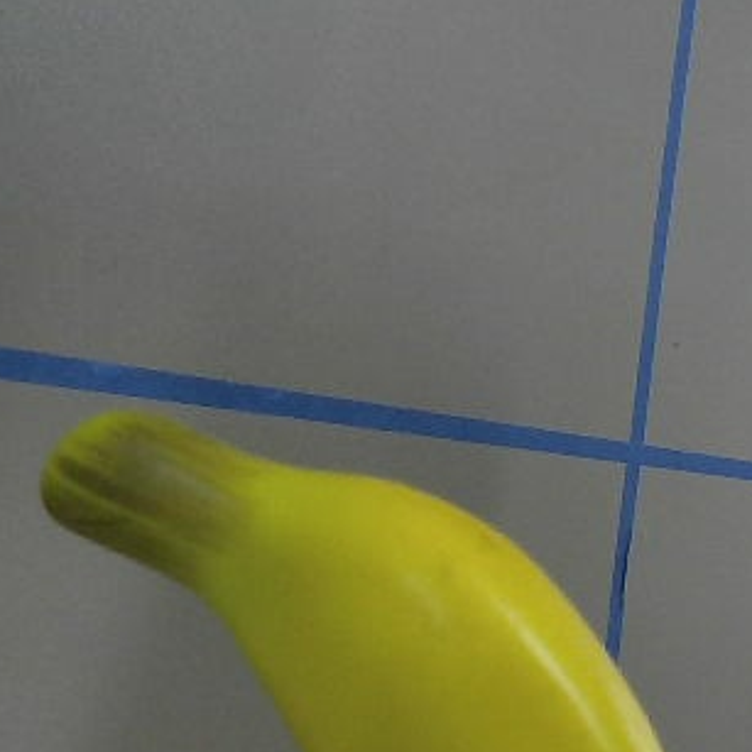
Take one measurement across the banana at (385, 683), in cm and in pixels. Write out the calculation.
Real size ≈ 3.5 cm
Edges: (304, 750), (533, 562)
Size in pixels = √((533 - 304)² + (750 - 562)²) = 296 px
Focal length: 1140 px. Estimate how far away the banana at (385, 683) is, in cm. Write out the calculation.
Depth = focal length · real size / size in pixels = 1140 · 3.5 / 296 = 13.5 cm
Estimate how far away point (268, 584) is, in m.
0.14
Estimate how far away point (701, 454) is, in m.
0.58
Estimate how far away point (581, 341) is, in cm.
52.1
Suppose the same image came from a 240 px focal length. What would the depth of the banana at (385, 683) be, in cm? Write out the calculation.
Depth = focal length · real size / size in pixels = 240 · 3.5 / 296 = 2.8 cm
